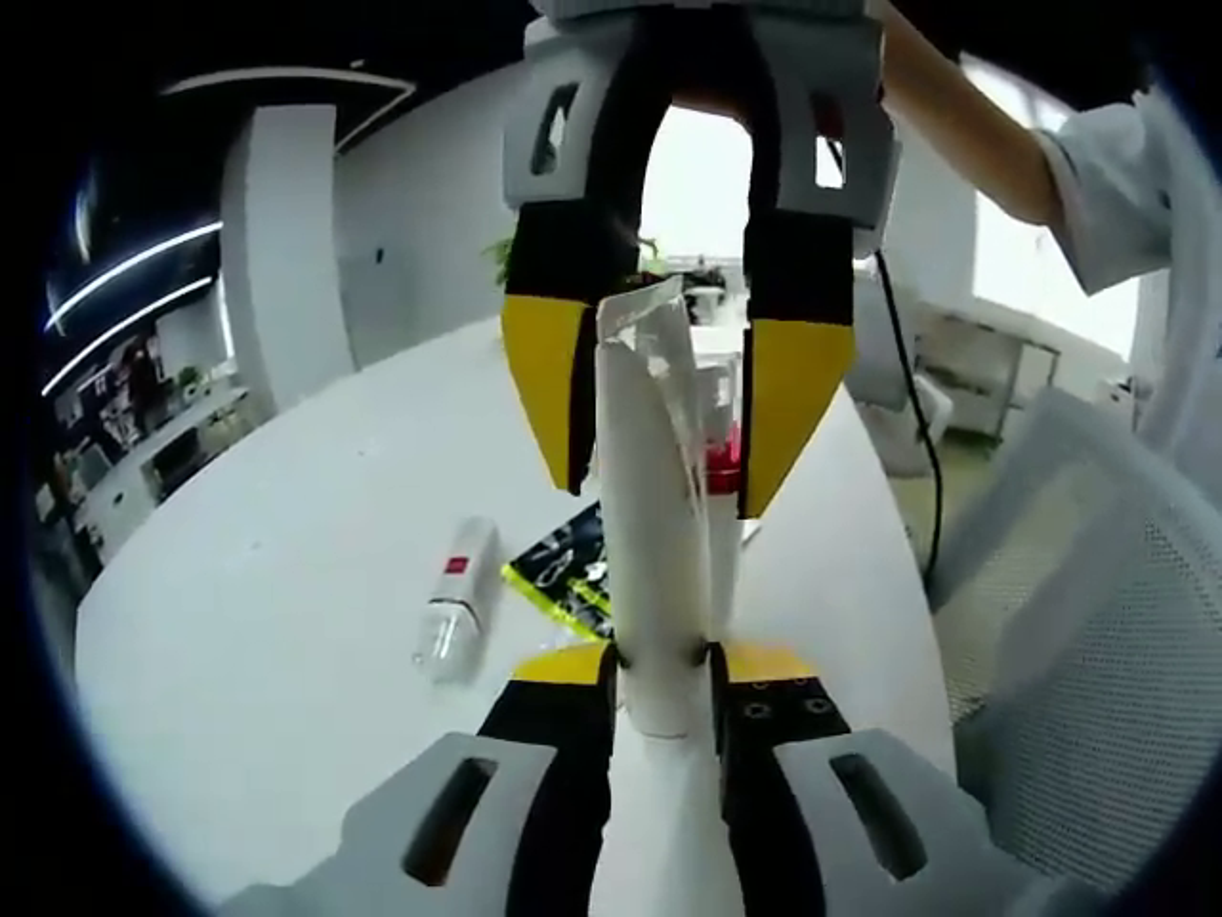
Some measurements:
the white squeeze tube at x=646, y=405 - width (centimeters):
2
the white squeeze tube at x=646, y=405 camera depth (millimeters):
77
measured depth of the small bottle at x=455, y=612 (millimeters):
202
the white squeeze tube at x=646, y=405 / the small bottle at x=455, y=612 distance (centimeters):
19
